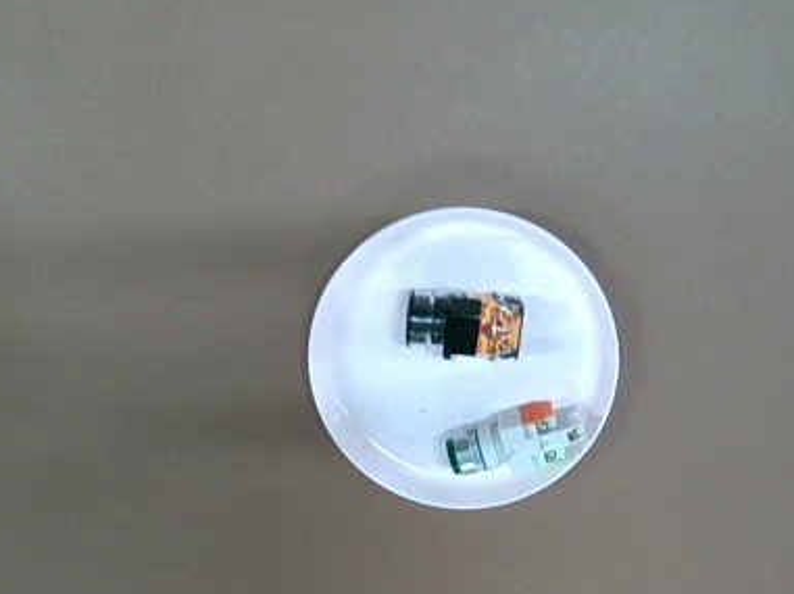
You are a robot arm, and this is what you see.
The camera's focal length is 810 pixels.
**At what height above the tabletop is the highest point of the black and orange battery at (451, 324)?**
1.2 in

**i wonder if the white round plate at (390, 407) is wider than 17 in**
No

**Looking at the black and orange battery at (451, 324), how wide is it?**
1.4 in

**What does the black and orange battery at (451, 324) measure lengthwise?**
2.5 in

